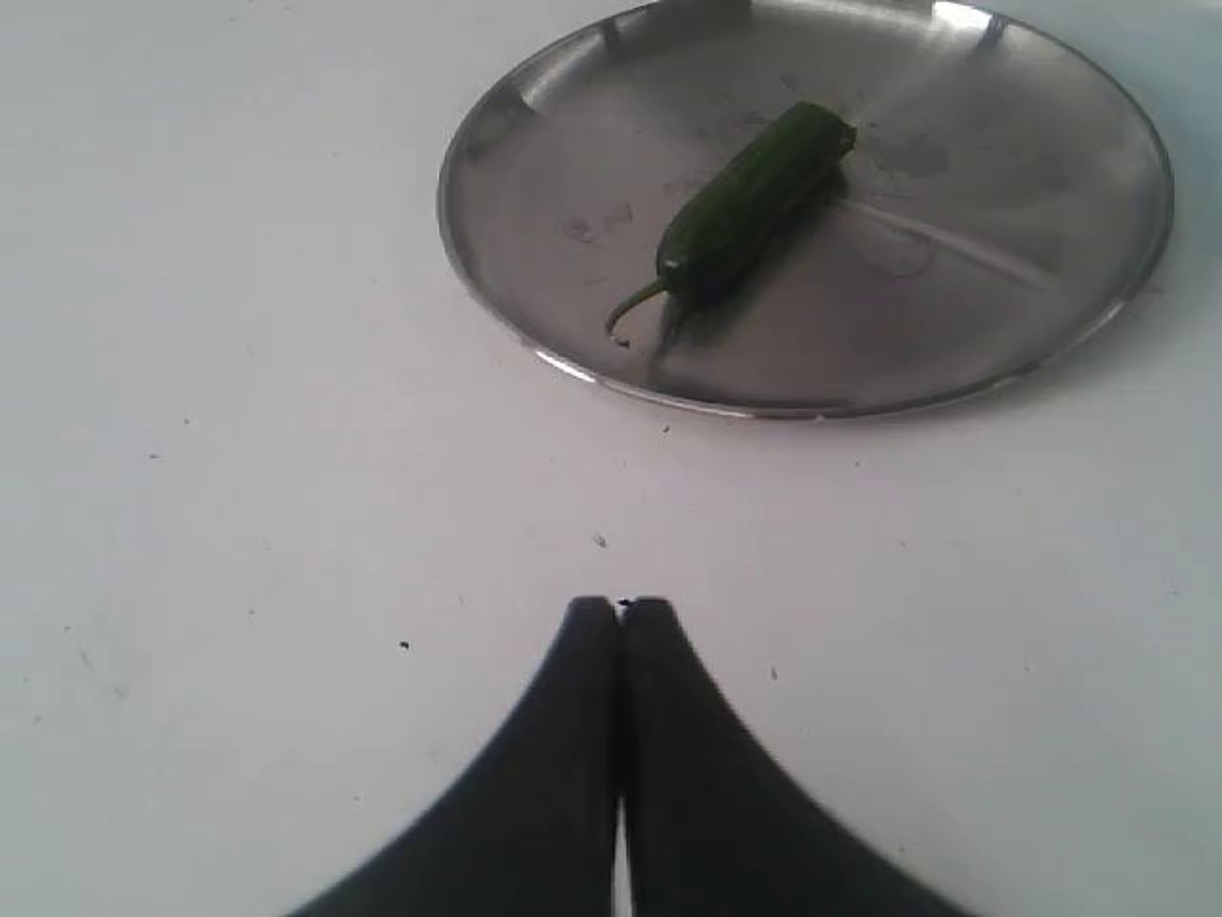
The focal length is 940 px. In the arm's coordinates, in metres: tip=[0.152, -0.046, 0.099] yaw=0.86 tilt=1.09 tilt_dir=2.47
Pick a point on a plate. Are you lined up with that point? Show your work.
Plate: pixel (995, 220)
Spot straight below the gripper: (651, 906)
Offset right in the image ≈ 0.132 m
Offset up in the image ≈ 0.224 m
Image right, in the arm's axes = (cos(yaw), sin(yaw)) = (cos(0.86), sin(0.86)) = (0.652, 0.758)
Image up, in the arm's axes = (-sin(yaw), cos(yaw)) = (-0.758, 0.652)
Move = offset right × image right + offset up × image up = 0.132 × (0.652, 0.758) + 0.224 × (-0.758, 0.652) = (-0.084, 0.246) m
New position = tip + move = (0.152, -0.046) + (-0.084, 0.246) = (0.068, 0.200) m
Length of the move = √((-0.084)² + 0.246²) = 0.260 m
Lined up (within 0.02 m)? 0.260 ≥ 0.02, so no
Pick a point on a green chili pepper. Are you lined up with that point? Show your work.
Green chili pepper: pixel (715, 237)
Spot straight below the gripper: (651, 906)
Offset right in the image ≈ 0.029 m
Offset up in the image ≈ 0.201 m
Image right, in the arm's axes = (cos(yaw), sin(yaw)) = (cos(0.86), sin(0.86)) = (0.652, 0.758)
Image up, in the arm's axes = (-sin(yaw), cos(yaw)) = (-0.758, 0.652)
Move = offset right × image right + offset up × image up = 0.029 × (0.652, 0.758) + 0.201 × (-0.758, 0.652) = (-0.133, 0.153) m
New position = tip + move = (0.152, -0.046) + (-0.133, 0.153) = (0.019, 0.107) m
Length of the move = √((-0.133)² + 0.153²) = 0.203 m
Lined up (within 0.02 m)? 0.203 ≥ 0.02, so no
